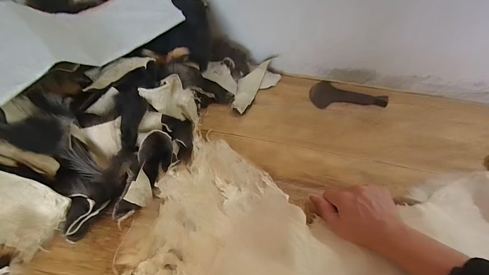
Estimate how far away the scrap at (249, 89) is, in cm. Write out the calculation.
Edges: (268, 59), (241, 114)
Physical size ≈ 14.9 cm
Size in pixels = √((268 - 241)² + (114 - 59)²) = 61 px
Focal length ≈ 250 px
Distance = focal length · physical size / size in pixels = 250 · 14.9 / 61 = 61.1 cm
